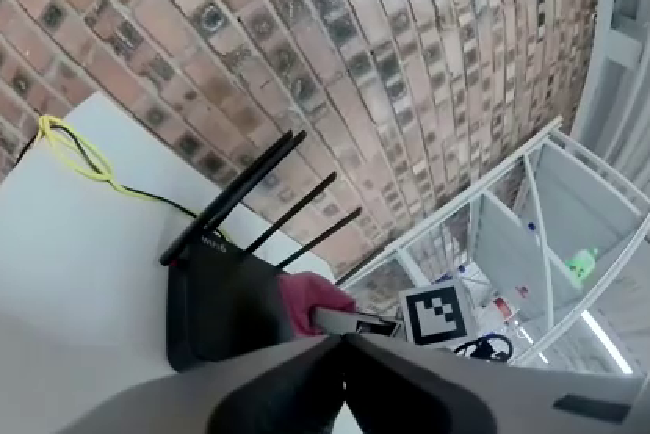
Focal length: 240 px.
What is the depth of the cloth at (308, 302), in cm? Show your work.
Physical size ≈ 7.7 cm
Opposite edges: (287, 310), (341, 290)
Size in pixels = √((341 - 287)² + (310 - 290)²) = 58 px
Distance = focal length · physical size / size in pixels = 240 · 7.7 / 58 = 31.9 cm
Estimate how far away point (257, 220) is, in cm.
58.0
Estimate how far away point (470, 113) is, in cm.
67.9
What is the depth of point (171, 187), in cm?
34.1
